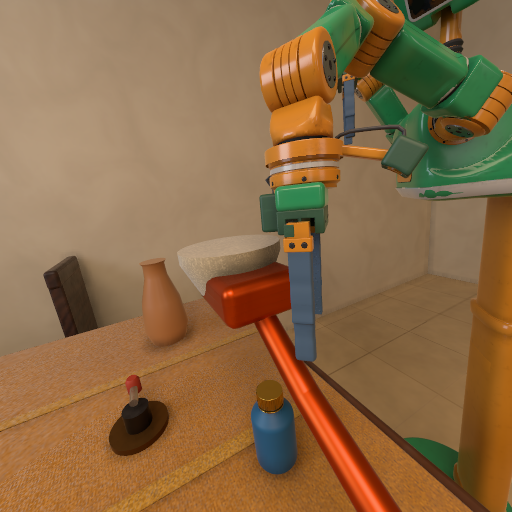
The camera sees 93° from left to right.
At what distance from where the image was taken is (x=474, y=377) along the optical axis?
0.65 metres

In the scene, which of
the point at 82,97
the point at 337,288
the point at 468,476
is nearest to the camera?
the point at 468,476

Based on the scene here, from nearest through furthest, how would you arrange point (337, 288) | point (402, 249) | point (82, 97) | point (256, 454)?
point (256, 454) < point (82, 97) < point (337, 288) < point (402, 249)

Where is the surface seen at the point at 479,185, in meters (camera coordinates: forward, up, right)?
(0.438, 0.129, 0.408)

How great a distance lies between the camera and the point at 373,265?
8.240 feet

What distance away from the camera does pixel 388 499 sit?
0.555ft

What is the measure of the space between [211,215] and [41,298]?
1.06 meters

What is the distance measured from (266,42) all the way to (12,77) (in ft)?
4.77

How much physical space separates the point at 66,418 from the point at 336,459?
63.2cm

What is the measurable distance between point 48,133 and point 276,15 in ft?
5.32

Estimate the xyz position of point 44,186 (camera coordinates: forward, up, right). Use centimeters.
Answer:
(124.2, 35.9, -109.3)

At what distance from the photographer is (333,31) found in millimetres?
205

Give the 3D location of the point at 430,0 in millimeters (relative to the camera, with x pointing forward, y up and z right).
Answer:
(447, 475, 324)

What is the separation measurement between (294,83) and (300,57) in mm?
16

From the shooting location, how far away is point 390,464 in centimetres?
37.5

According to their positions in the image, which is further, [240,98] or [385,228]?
[385,228]

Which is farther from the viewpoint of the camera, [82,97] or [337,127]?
[337,127]

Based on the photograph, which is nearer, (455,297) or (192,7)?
(192,7)

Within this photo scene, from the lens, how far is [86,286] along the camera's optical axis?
1396 millimetres

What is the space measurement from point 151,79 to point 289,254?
5.508 ft

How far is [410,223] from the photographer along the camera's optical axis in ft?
8.79

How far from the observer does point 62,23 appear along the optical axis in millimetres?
1175

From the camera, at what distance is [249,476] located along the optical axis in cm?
38.2
